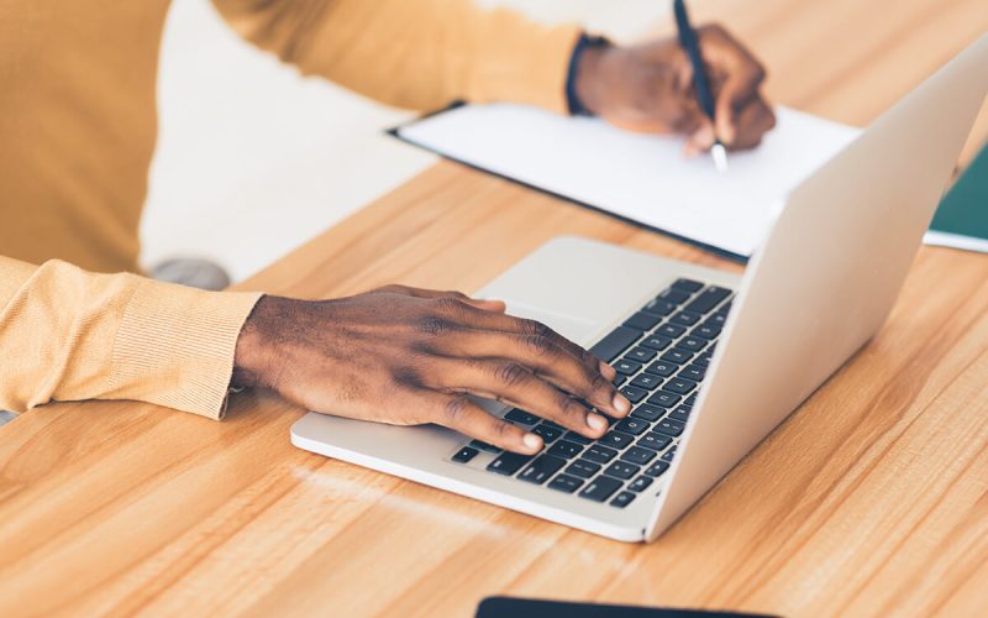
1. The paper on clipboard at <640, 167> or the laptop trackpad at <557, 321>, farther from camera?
The paper on clipboard.
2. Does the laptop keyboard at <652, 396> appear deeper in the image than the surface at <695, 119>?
No.
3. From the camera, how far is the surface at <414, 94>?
140.2 cm.
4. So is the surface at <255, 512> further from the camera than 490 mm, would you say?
Yes.
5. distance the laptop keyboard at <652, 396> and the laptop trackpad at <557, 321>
9.9 cm.
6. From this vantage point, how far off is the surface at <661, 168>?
123.5 cm.
